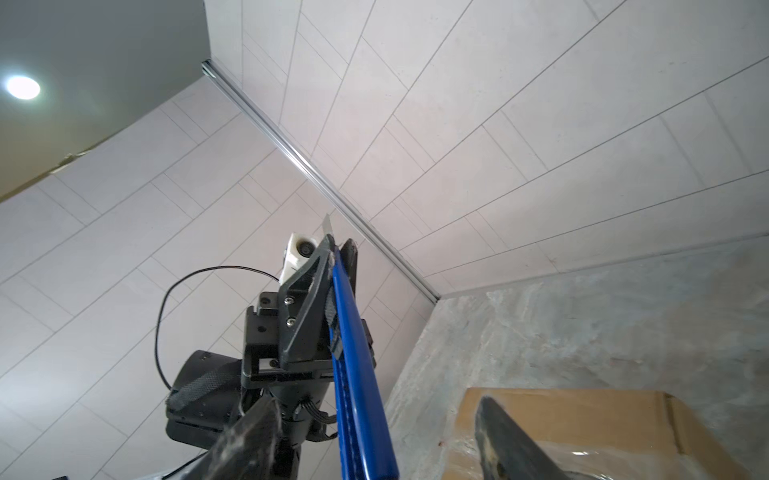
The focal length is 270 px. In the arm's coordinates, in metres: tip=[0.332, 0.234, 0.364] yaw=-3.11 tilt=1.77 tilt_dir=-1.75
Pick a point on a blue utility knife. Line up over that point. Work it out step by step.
Blue utility knife: at (353, 353)
Going straight down, the gripper lands at: (375, 422)
Error right in the image ≈ 0.000 m
Error up in the image ≈ 0.028 m
Image right, in the arm's axes = (cos(yaw), sin(yaw)) = (cos(-3.11), sin(-3.11)) = (-1.000, -0.032)
Image up, in the arm's axes = (-sin(yaw), cos(yaw)) = (0.032, -1.000)
Move = error right × image right + error up × image up = 0.000 × (-1.000, -0.032) + 0.028 × (0.032, -1.000) = (0.001, -0.028) m
Target = tip + move = (0.332, 0.234) + (0.001, -0.028) = (0.333, 0.206) m
Distance to move = √(0.001² + (-0.028)²) = 0.028 m
Lined up already (within 0.02 m)? 0.028 ≥ 0.02, so no
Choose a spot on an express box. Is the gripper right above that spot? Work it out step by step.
Express box: at (583, 419)
Going straight down, the gripper lands at: (375, 422)
Error right in the image ≈ 0.056 m
Error up in the image ≈ 0.102 m
Image right, in the arm's axes = (cos(yaw), sin(yaw)) = (cos(-3.11), sin(-3.11)) = (-1.000, -0.032)
Image up, in the arm's axes = (-sin(yaw), cos(yaw)) = (0.032, -1.000)
Move = error right × image right + error up × image up = 0.056 × (-1.000, -0.032) + 0.102 × (0.032, -1.000) = (-0.053, -0.104) m
Target = tip + move = (0.332, 0.234) + (-0.053, -0.104) = (0.279, 0.130) m
Distance to move = √((-0.053)² + (-0.104)²) = 0.117 m
Lined up (within 0.02 m)? 0.117 ≥ 0.02, so no
